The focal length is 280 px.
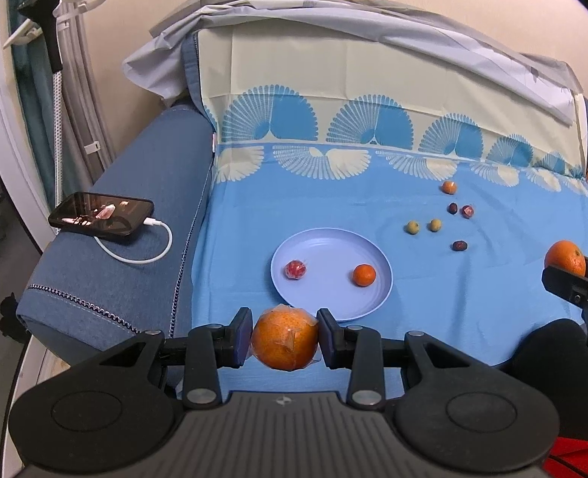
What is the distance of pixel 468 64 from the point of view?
621 mm

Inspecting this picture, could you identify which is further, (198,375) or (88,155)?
(88,155)

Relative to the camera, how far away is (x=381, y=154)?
2.542ft

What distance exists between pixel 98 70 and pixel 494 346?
136.4 centimetres

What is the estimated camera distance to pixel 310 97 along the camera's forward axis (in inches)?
27.49

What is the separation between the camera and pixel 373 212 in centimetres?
60.0

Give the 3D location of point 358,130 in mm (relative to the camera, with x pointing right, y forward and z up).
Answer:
(187, 757, 314)

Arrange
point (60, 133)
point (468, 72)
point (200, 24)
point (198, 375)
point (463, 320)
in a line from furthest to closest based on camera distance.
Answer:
point (468, 72), point (200, 24), point (60, 133), point (463, 320), point (198, 375)

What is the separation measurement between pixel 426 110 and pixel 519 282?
564mm

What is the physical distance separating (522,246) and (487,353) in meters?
0.336

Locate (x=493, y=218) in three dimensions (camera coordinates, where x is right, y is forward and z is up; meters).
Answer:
(0.507, 0.583, 0.054)

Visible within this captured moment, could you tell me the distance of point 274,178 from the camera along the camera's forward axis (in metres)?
0.695

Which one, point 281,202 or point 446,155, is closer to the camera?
point 281,202

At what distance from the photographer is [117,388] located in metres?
0.053

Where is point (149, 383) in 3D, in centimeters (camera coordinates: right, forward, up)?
(-3.7, 5.9, -3.7)

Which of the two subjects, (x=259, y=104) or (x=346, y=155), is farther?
(x=346, y=155)

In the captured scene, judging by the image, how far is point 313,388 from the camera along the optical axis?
1.071ft

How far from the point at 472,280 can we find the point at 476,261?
6.1 cm

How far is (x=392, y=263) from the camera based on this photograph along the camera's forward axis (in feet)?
1.605

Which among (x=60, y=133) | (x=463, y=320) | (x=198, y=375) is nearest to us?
(x=198, y=375)

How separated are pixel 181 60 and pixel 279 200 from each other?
492 millimetres

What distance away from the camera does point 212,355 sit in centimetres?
7.8

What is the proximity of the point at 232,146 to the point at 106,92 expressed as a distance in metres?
0.606
